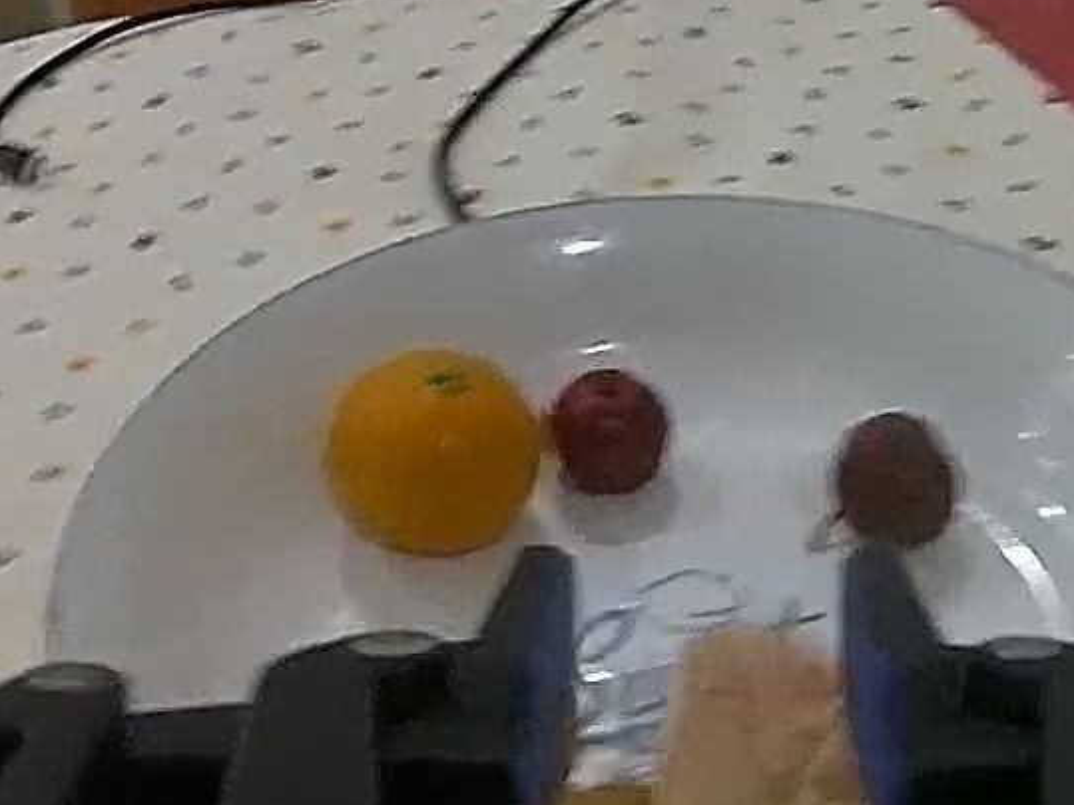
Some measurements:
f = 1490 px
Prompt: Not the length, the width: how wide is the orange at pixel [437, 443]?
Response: 0.039 m

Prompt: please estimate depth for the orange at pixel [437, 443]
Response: 0.261 m

